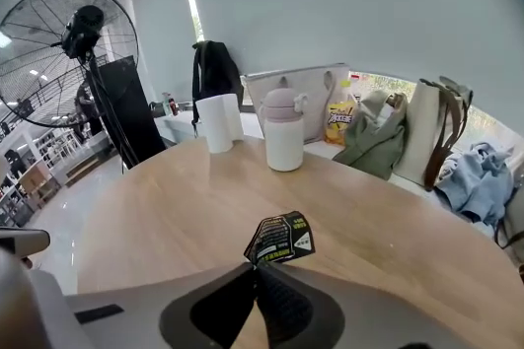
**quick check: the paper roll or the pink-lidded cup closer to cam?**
The pink-lidded cup is closer to the camera.

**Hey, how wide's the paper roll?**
My estimate is 0.092 metres.

